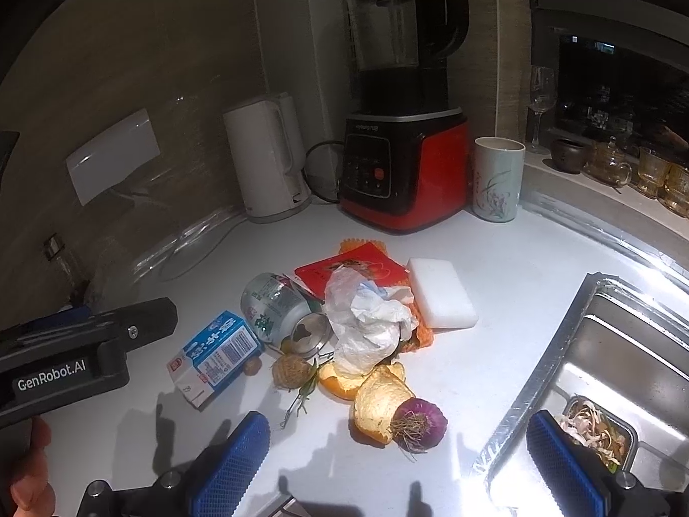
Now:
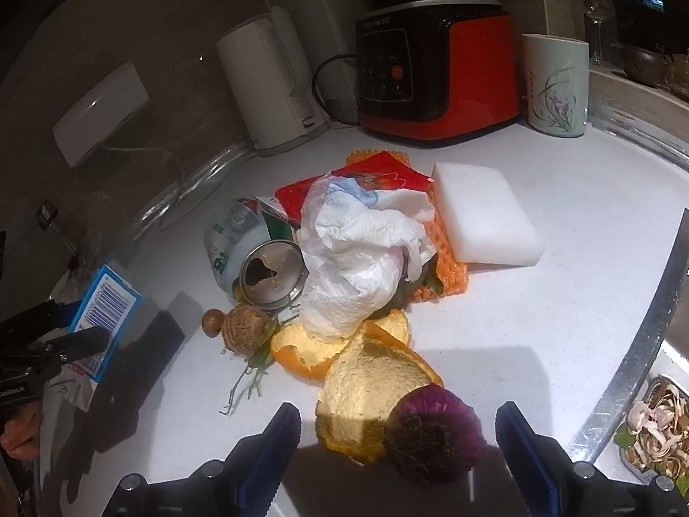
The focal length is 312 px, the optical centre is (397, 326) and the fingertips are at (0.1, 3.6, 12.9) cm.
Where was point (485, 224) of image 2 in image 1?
[443, 304]
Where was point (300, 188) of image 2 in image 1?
[318, 272]
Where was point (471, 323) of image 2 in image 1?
[435, 363]
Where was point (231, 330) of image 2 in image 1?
[283, 372]
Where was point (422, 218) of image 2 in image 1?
[406, 301]
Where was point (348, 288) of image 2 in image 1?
[368, 344]
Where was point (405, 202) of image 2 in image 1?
[399, 293]
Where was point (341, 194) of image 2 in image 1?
[367, 291]
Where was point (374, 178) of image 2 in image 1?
[367, 267]
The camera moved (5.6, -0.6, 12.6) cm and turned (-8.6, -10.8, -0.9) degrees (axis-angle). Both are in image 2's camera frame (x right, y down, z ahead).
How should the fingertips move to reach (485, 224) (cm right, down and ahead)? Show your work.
Same point in image 1: (443, 304)
Lens distortion: too large to triangulate
Depth ≈ 18.8 cm
Right of the camera ≈ 5.7 cm
Down from the camera ≈ -6.6 cm
From the fingertips = (right, down, depth) − fingertips = (5.7, -6.6, 18.8) − (0.1, 3.6, 12.9) = (5.6, -10.2, 5.9) cm
Between the fingers? no
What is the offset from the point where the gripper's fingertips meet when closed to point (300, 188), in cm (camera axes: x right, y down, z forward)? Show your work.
Same point in image 1: (318, 272)
Lens distortion: too large to triangulate
Depth ≈ 24.1 cm
Right of the camera ≈ -8.4 cm
Down from the camera ≈ -11.8 cm
From the fingertips = (right, down, depth) − fingertips = (-8.4, -11.8, 24.1) − (0.1, 3.6, 12.9) = (-8.5, -15.4, 11.2) cm
Between the fingers? no
